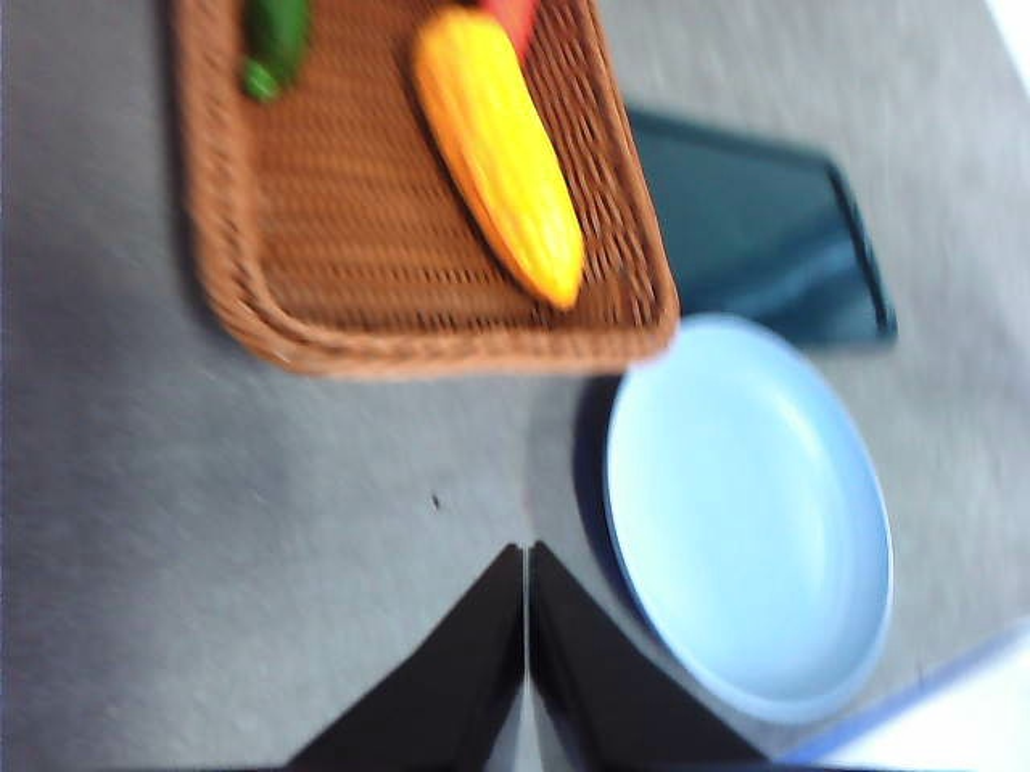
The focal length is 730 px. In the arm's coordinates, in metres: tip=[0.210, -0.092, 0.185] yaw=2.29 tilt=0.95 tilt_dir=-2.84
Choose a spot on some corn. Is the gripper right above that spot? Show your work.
Corn: at (501, 153)
Where the gripper would land: (287, 672)
Error right in the image ≈ 0.046 m
Error up in the image ≈ 0.209 m
Image right, in the arm's axes = (cos(yaw), sin(yaw)) = (cos(2.29), sin(2.29)) = (-0.659, 0.752)
Image up, in the arm's axes = (-sin(yaw), cos(yaw)) = (-0.752, -0.659)
Move = error right · image right + error up · image up = 0.046 · (-0.659, 0.752) + 0.209 · (-0.752, -0.659) = (-0.187, -0.103) m
Target = tip + move = (0.210, -0.092) + (-0.187, -0.103) = (0.023, -0.195) m
Length of the move = √((-0.187)² + (-0.103)²) = 0.213 m
Lined up (within 0.02 m)? 0.213 ≥ 0.02, so no
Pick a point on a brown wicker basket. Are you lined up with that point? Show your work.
Brown wicker basket: at (324, 307)
Where the gripper would land: (287, 672)
Error right in the image ≈ -0.011 m (measured in the arm's xy plane; from this camera angle, the point appears right of the landing spot)
Error up in the image ≈ 0.135 m
Image right, in the arm's axes = (cos(yaw), sin(yaw)) = (cos(2.29), sin(2.29)) = (-0.659, 0.752)
Image up, in the arm's axes = (-sin(yaw), cos(yaw)) = (-0.752, -0.659)
Move = error right · image right + error up · image up = -0.011 · (-0.659, 0.752) + 0.135 · (-0.752, -0.659) = (-0.094, -0.097) m
Target = tip + move = (0.210, -0.092) + (-0.094, -0.097) = (0.116, -0.189) m
Length of the move = √((-0.094)² + (-0.097)²) = 0.135 m
Lined up (within 0.02 m)? 0.135 ≥ 0.02, so no
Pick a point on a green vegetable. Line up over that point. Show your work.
Green vegetable: at (276, 39)
Where the gripper would land: (287, 672)
Error right in the image ≈ -0.053 m
Error up in the image ≈ 0.225 m
Image right, in the arm's axes = (cos(yaw), sin(yaw)) = (cos(2.29), sin(2.29)) = (-0.659, 0.752)
Image up, in the arm's axes = (-sin(yaw), cos(yaw)) = (-0.752, -0.659)
Move = error right · image right + error up · image up = -0.053 · (-0.659, 0.752) + 0.225 · (-0.752, -0.659) = (-0.134, -0.188) m
Target = tip + move = (0.210, -0.092) + (-0.134, -0.188) = (0.076, -0.280) m
Length of the move = √((-0.134)² + (-0.188)²) = 0.231 m
Lined up to begin with (within 0.02 m)? 0.231 ≥ 0.02, so no
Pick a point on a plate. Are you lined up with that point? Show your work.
Plate: at (749, 515)
Where the gripper would land: (287, 672)
Error right in the image ≈ 0.234 m
Error up in the image ≈ 0.093 m
Image right, in the arm's axes = (cos(yaw), sin(yaw)) = (cos(2.29), sin(2.29)) = (-0.659, 0.752)
Image up, in the arm's axes = (-sin(yaw), cos(yaw)) = (-0.752, -0.659)
Move = error right · image right + error up · image up = 0.234 · (-0.659, 0.752) + 0.093 · (-0.752, -0.659) = (-0.224, 0.115) m
Target = tip + move = (0.210, -0.092) + (-0.224, 0.115) = (-0.014, 0.023) m
Length of the move = √((-0.224)² + 0.115²) = 0.252 m
Lined up (within 0.02 m)? 0.252 ≥ 0.02, so no
